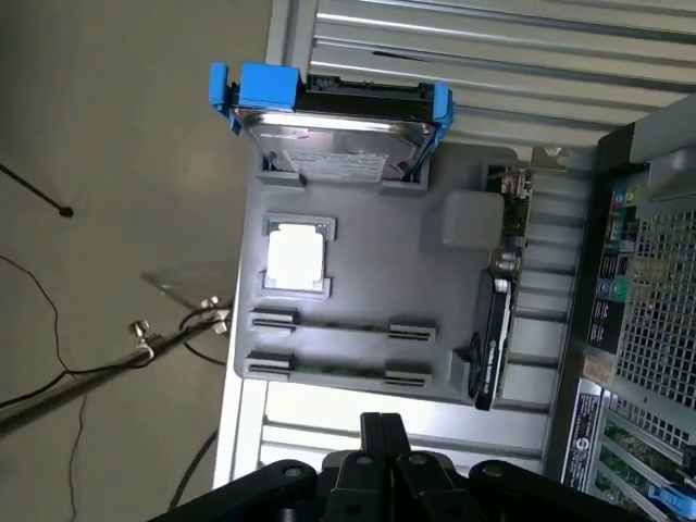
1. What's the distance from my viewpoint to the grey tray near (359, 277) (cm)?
34.9 centimetres
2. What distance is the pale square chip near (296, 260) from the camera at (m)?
0.337 metres
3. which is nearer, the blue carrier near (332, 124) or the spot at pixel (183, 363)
The blue carrier near (332, 124)
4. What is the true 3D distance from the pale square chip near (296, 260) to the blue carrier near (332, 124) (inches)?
5.9 inches
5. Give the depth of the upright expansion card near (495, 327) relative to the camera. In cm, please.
27.4 centimetres
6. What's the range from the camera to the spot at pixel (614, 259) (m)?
0.319 metres
